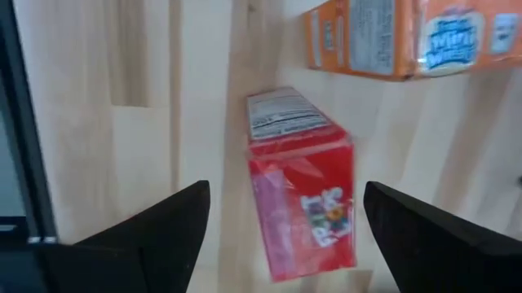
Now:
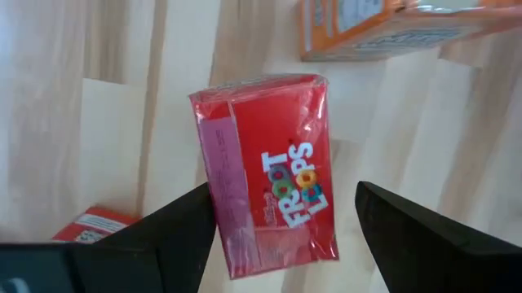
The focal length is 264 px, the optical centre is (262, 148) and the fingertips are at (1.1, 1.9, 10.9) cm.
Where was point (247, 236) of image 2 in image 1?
[288, 253]
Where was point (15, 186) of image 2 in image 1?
[67, 203]
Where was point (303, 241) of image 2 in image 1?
[330, 256]
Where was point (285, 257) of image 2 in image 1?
[317, 267]
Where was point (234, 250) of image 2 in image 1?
[277, 262]
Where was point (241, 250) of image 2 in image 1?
[283, 262]
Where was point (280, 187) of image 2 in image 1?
[315, 220]
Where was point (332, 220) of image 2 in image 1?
[353, 239]
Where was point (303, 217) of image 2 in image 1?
[332, 240]
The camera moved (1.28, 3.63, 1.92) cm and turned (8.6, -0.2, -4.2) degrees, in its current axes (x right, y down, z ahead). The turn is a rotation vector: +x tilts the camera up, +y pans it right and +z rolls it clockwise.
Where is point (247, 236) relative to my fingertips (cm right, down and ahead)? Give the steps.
Same point in image 1: (288, 253)
Lens distortion: small
Without the rotation = (288, 253) rotated by (-8.6, 0.2, 4.2) degrees = (281, 304)
Disparity in y = 304 − 236 = 68 px
Pixels from centre = 304 − 148 = 156 px
Depth = (focal length × move down − pixels from centre × move ahead) / disparity = (264 × 3.63 − 156 × 1.92) / 68 = (958.32 − 299.52) / 68 = 658.8 / 68 = 9.7 cm
Right of the camera = (x − centre x) × depth / focal length = (247 − 262) × 9.7 / 264 = -0.6 cm
Down from the camera = (y − centre y) × depth / focal length = (236 − 148) × 9.7 / 264 = 3.2 cm
Offset = (right, down, depth) − fingertips = (-0.6, 3.2, 9.7) − (1.1, 1.9, 10.9) = (-1.7, 1.3, -1.2) cm
Between the fingers? yes
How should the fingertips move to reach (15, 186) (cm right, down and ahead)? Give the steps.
Same point in image 1: (67, 203)
Lens distortion: small
Without the rotation = (67, 203) rotated by (-8.6, 0.2, 4.2) degrees = (56, 230)
Disparity in y = 230 − 186 = 44 px
Pixels from centre = 230 − 148 = 82 px
Depth = (focal length × move down − pixels from centre × move ahead) / disparity = (264 × 3.63 − 82 × 1.92) / 44 = (958.32 − 157.44) / 44 = 800.88 / 44 = 18.2 cm
Right of the camera ≈ -17.3 cm
Down from the camera ≈ 2.7 cm
Offset = (right, down, depth) − fingertips = (-17.3, 2.7, 18.2) − (1.1, 1.9, 10.9) = (-18.4, 0.8, 7.3) cm
Between the fingers? no
